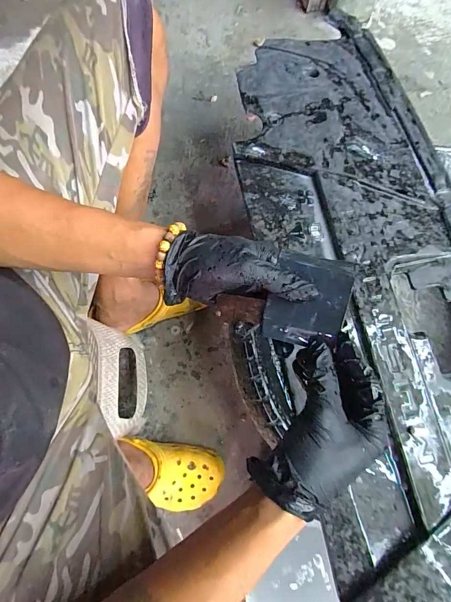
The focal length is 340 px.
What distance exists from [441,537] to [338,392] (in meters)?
0.289

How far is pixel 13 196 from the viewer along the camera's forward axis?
0.291m

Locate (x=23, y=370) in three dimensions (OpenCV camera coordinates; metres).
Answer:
(-0.175, 0.060, 0.295)

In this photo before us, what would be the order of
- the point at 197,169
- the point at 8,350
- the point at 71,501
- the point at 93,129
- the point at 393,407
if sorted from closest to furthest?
the point at 8,350 → the point at 71,501 → the point at 93,129 → the point at 393,407 → the point at 197,169

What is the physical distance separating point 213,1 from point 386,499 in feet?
3.962

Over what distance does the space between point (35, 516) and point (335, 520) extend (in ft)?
1.102

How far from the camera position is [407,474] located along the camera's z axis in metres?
0.428

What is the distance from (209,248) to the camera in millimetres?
294

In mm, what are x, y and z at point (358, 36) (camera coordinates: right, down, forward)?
(235, -468, 602)

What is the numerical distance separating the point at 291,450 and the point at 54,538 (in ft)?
0.768

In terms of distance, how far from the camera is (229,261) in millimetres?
288

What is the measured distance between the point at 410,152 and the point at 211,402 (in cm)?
56.2

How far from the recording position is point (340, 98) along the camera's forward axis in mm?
563

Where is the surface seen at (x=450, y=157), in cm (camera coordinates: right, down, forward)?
(36.7, -23.3, 55.5)

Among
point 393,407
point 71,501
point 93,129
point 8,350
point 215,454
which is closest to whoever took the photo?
point 8,350

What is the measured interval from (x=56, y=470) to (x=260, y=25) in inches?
43.35

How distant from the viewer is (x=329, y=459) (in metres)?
0.251

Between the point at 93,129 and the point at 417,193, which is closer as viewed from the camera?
the point at 93,129

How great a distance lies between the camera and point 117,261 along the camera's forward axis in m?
0.314

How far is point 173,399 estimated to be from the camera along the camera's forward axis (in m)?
0.673

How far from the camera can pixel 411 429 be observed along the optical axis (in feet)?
1.422

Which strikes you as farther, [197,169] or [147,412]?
[197,169]

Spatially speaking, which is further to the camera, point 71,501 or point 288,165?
point 288,165
